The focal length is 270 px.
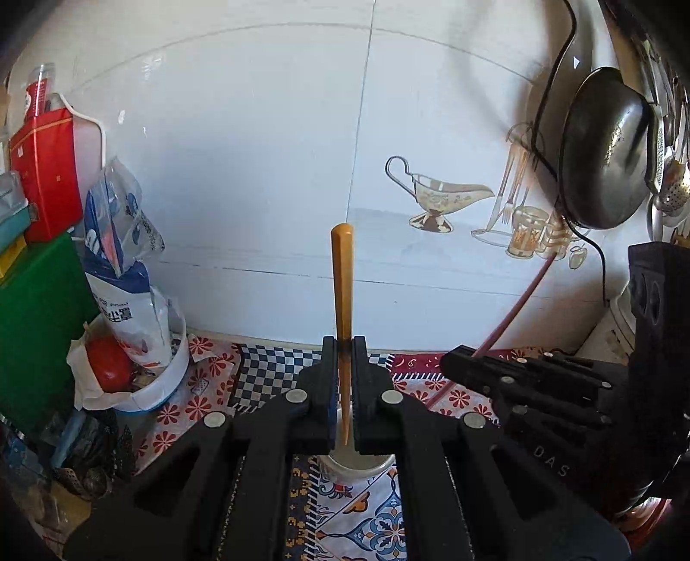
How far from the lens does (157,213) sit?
0.276 m

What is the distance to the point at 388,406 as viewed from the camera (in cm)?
7.2

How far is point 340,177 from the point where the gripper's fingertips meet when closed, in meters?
0.192

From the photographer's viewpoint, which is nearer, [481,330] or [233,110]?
[233,110]

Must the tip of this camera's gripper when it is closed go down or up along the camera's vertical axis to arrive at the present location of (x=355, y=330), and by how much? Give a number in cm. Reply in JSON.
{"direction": "down", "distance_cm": 4.3}

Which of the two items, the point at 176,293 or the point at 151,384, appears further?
the point at 176,293

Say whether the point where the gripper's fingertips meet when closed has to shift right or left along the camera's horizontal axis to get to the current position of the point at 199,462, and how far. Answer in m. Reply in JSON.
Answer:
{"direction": "left", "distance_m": 0.036}

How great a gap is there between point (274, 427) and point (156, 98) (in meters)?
0.341

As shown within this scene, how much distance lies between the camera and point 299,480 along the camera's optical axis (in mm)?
260

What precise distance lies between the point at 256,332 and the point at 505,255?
0.384 m

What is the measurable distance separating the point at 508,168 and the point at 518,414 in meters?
0.271

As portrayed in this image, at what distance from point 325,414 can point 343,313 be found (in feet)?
0.138

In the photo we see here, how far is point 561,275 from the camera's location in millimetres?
332

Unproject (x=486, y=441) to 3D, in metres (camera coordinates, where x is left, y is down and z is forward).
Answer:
(-0.037, 0.043, 0.053)

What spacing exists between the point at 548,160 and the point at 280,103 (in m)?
0.317

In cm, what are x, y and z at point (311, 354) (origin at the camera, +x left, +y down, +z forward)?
(5.3, 11.7, 39.6)

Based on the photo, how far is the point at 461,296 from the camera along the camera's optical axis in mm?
353

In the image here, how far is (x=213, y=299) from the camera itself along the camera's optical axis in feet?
1.166

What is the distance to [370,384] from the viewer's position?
0.084 metres

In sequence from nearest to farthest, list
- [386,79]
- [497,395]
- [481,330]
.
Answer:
[497,395]
[386,79]
[481,330]

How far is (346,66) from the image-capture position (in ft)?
0.638

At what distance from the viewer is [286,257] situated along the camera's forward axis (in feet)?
1.042

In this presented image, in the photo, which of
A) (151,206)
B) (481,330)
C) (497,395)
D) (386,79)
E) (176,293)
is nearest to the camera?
(497,395)

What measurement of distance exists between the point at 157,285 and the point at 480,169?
0.474 m

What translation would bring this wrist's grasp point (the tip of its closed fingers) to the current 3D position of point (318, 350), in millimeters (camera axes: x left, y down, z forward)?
(42, 74, 260)

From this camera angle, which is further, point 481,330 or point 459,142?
point 481,330

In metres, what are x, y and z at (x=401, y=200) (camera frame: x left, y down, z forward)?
(-0.061, -0.085, 0.276)
